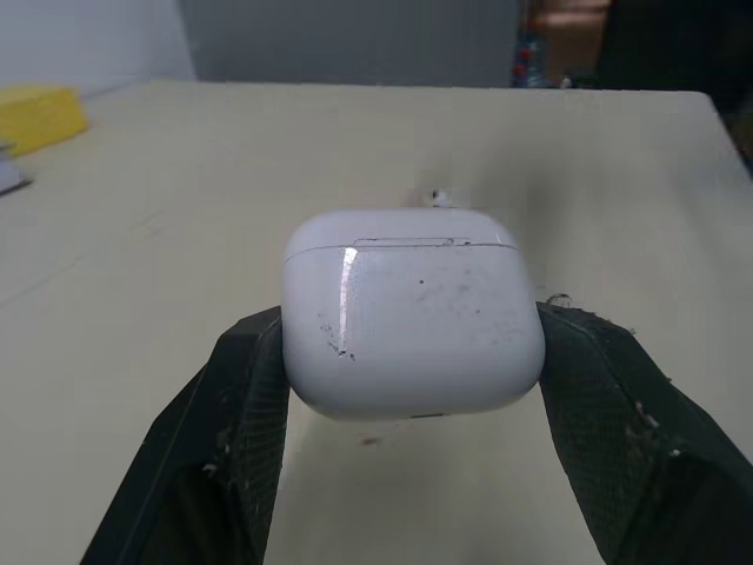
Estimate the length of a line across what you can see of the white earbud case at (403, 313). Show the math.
Real size ~ 4.7 cm
Edges: (281, 319), (535, 307)
Size in the image = sqrt((535 - 281)**2 + (319 - 307)**2) = 254 px
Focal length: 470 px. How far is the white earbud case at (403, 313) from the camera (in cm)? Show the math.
Depth = focal length * real size / size in the image = 470 * 4.7 / 254 = 8.7 cm
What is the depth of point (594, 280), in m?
0.230
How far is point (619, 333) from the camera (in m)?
0.075
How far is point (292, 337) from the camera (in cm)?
8.3
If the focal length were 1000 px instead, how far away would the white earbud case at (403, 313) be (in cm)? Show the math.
Depth = focal length * real size / size in the image = 1000 * 4.7 / 254 = 18.5 cm
